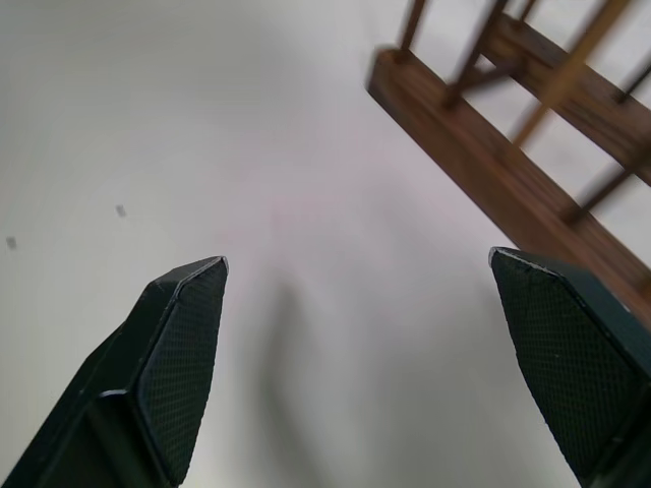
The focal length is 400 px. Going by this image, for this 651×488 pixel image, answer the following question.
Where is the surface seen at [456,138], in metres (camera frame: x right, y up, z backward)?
(0.064, 0.049, -0.188)

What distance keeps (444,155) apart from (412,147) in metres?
0.02

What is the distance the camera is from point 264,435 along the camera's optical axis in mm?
127

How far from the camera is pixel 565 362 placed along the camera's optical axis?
0.07 meters

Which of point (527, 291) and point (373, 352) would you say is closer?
point (527, 291)

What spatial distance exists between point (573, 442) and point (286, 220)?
0.12m

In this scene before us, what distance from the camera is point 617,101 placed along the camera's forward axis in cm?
23.4

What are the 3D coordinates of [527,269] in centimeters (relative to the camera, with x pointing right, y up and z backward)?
(4.5, -0.6, -8.7)

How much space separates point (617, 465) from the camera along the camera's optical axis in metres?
0.06

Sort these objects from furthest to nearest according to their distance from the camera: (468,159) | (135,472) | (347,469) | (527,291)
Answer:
1. (468,159)
2. (347,469)
3. (527,291)
4. (135,472)

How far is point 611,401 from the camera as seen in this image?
0.06 meters

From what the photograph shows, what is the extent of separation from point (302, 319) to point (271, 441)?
0.139 feet

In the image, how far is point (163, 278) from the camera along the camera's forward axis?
0.259 feet

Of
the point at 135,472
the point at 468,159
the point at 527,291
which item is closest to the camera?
the point at 135,472

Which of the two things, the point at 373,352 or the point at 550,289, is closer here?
the point at 550,289

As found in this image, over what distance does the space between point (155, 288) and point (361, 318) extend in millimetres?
93

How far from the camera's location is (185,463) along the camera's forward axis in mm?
73

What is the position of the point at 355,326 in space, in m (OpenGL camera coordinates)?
(0.013, -0.031, -0.150)

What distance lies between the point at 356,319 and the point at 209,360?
0.244ft

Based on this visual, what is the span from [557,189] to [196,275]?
0.16 meters

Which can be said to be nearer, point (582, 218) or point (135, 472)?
point (135, 472)

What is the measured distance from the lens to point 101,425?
0.06 meters

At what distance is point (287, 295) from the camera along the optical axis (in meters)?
0.15
